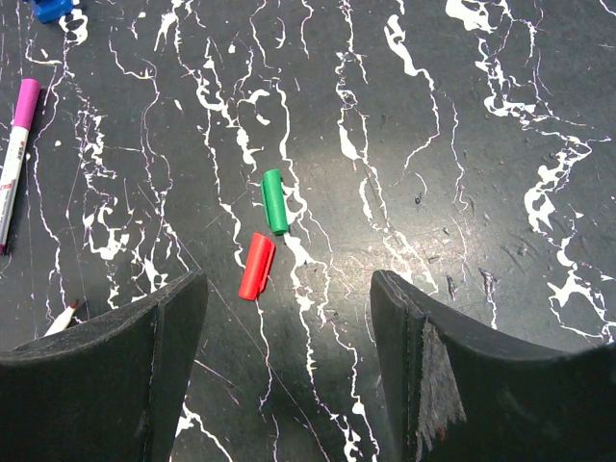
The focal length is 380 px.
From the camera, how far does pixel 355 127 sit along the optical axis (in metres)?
0.259

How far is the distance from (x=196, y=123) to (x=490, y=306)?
9.19 inches

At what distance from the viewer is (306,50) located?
0.912ft

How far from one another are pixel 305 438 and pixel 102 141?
0.840 feet

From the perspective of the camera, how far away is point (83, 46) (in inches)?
12.27

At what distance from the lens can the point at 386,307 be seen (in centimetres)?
12.4

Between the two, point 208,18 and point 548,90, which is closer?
point 548,90

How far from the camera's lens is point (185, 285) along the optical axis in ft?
0.397

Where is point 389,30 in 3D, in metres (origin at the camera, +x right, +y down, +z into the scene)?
(0.058, -0.147, 0.271)

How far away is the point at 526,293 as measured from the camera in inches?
8.64

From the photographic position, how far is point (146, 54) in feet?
0.984

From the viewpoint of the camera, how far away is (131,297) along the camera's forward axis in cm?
25.6

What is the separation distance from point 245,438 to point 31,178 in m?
0.251

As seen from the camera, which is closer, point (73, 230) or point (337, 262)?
point (337, 262)

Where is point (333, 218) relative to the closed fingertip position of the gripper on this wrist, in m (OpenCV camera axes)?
(0.024, -0.028, 0.098)

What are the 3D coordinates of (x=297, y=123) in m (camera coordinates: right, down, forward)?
(-0.008, -0.078, 0.266)

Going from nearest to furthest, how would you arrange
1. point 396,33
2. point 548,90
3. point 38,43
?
1. point 548,90
2. point 396,33
3. point 38,43

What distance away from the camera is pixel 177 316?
0.367ft

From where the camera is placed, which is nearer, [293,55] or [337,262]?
[337,262]

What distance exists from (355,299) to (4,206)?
0.265m

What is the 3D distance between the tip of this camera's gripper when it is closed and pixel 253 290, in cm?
9.3

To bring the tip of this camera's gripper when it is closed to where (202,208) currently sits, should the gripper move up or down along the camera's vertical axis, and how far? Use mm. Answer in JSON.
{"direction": "up", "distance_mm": 35}

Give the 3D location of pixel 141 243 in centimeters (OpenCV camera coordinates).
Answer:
(-11.7, 0.7, 26.4)

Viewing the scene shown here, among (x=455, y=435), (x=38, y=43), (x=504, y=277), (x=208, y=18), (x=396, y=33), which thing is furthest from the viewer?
(x=38, y=43)

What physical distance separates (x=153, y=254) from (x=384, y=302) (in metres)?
0.190

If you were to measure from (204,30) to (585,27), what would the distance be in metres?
0.271

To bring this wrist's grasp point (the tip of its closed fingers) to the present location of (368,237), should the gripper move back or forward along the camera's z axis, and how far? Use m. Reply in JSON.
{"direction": "forward", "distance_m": 0.092}
